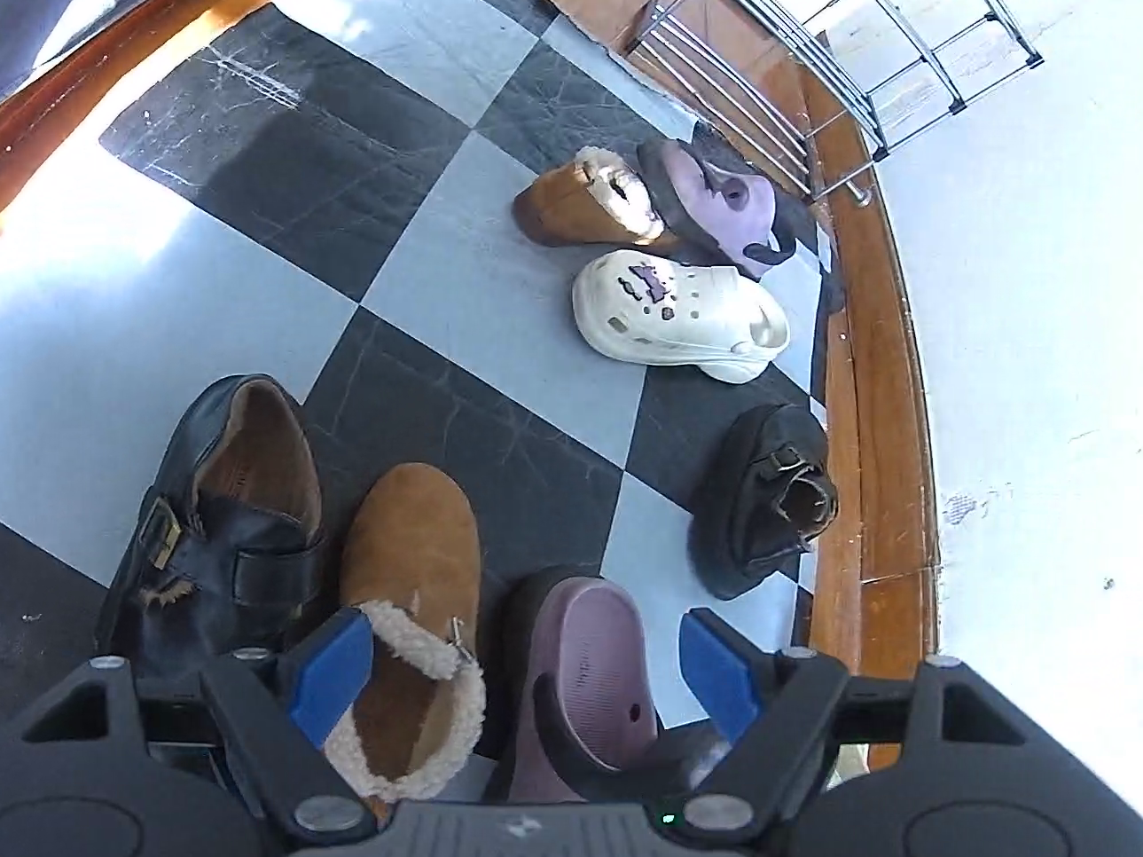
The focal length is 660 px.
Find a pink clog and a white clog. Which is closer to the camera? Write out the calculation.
Pink clog: at (591, 680), depth: about 44.3 cm
White clog: at (679, 313), depth: about 59.2 cm
Compare the depths: 44.3 < 59.2
Closer to the camera: pink clog
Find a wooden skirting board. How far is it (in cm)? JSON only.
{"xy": [879, 414], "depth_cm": 85.4}
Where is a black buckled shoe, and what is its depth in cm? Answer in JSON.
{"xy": [221, 530], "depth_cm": 30.6}
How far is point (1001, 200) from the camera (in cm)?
77.0
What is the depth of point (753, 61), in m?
1.235
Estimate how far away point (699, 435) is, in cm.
66.8
